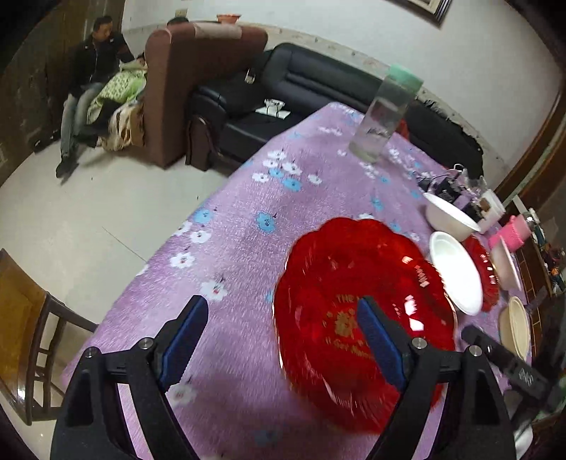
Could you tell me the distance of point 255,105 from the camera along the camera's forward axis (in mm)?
1144

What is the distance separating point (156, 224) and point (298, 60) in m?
1.368

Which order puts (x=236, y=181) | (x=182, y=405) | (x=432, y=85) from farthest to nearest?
(x=432, y=85), (x=236, y=181), (x=182, y=405)

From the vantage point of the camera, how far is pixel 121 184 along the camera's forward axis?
1079mm

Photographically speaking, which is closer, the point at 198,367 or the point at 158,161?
the point at 198,367

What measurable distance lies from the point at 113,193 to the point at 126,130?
0.416 meters

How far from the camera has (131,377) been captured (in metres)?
0.049

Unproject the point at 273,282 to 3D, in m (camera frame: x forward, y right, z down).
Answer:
(0.192, -0.008, 0.039)

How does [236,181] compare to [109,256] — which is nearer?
[236,181]

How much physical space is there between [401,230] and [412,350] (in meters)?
0.275

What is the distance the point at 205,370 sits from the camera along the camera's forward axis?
0.435ft

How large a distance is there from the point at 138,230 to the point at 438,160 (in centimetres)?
194.1

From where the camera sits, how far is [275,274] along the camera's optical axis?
0.644ft

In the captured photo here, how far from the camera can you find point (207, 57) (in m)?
0.840

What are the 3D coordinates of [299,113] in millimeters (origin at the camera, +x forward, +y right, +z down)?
(1263, 113, -818)

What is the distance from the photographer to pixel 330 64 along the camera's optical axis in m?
1.090

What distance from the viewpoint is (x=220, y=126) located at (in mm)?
1047

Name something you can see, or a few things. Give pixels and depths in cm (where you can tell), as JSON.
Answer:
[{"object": "purple flowered cloth", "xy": [248, 219], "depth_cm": 22.1}, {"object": "green lid", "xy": [404, 78], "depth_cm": 24.9}, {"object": "wooden chair", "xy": [25, 329]}, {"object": "cream bowl", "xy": [515, 331]}, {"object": "white bowl", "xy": [456, 272], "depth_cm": 26.0}, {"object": "sofa", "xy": [283, 92], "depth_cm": 120.6}]
